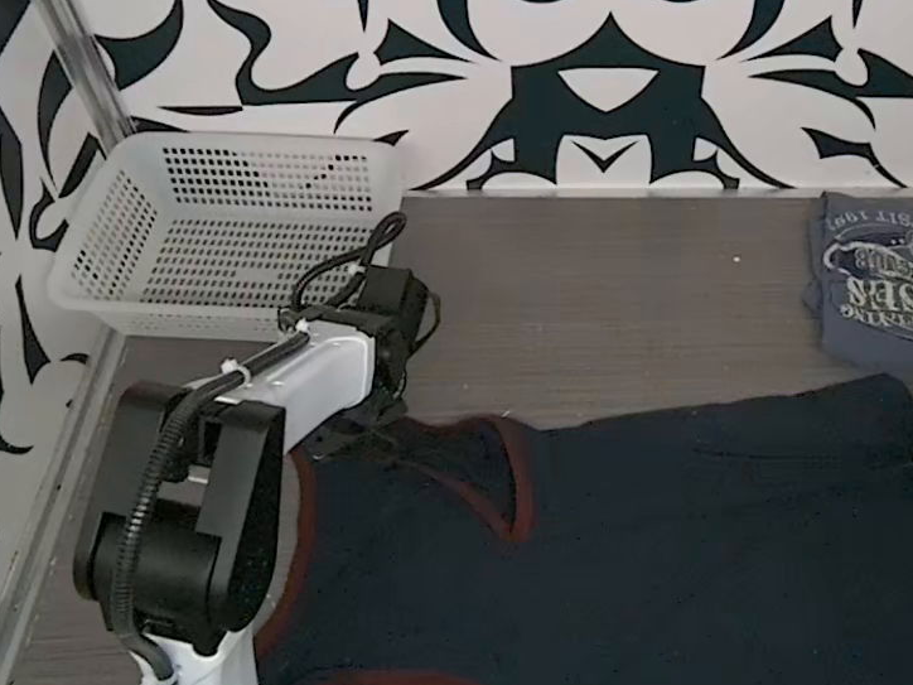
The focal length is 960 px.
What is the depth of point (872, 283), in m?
1.110
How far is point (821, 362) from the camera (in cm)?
106.6
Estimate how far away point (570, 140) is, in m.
1.224
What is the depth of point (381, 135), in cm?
121.5
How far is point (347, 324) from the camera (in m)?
0.720
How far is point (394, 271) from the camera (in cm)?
84.5
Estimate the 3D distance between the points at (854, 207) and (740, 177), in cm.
16.0
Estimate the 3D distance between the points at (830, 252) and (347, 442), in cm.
59.8
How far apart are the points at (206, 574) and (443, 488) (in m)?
0.452
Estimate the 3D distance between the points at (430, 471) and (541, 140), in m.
0.478
